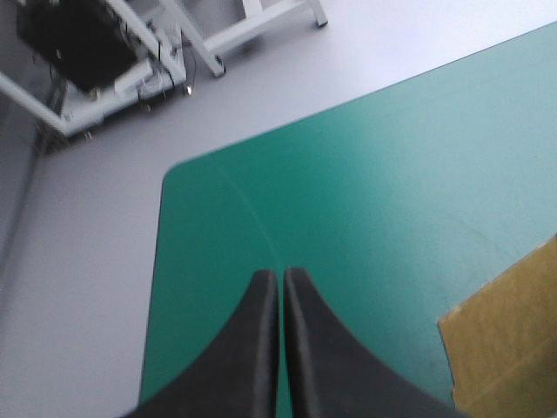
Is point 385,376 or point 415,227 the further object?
point 415,227

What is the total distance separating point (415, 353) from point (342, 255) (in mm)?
126

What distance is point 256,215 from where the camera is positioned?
57.6 centimetres

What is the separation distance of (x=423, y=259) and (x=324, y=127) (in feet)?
0.805

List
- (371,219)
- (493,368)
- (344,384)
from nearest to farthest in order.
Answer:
(344,384) → (493,368) → (371,219)

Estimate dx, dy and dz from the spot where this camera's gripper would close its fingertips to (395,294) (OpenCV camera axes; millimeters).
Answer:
(123, 79, 326)

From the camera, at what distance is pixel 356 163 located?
0.556 meters

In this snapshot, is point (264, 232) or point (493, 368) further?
point (264, 232)

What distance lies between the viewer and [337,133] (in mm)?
599

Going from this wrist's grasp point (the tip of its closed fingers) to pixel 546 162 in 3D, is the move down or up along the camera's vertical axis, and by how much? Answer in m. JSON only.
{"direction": "up", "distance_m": 0.058}

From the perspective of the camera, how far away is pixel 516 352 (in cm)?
35.0

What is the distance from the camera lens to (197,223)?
611 mm

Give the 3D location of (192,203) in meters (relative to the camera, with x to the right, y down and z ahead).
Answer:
(-0.122, 0.023, 0.640)

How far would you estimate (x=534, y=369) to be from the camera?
349 mm

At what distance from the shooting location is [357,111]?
0.608m

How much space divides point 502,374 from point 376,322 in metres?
0.120

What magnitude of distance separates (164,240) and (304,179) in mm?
221

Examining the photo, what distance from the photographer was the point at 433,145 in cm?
52.2

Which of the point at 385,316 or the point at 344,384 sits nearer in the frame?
the point at 344,384

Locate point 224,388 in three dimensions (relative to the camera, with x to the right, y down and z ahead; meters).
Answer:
(-0.008, 0.030, 0.065)

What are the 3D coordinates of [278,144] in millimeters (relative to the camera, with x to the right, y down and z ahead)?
(6, -65, 637)

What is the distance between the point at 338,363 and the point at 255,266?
1.528 feet

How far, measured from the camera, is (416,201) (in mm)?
491

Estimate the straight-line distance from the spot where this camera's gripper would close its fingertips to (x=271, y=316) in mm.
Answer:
26

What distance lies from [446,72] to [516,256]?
27.1 centimetres

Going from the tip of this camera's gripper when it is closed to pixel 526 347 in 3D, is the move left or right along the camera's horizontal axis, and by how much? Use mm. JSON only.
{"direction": "right", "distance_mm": 201}

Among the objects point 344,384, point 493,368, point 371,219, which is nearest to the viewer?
point 344,384
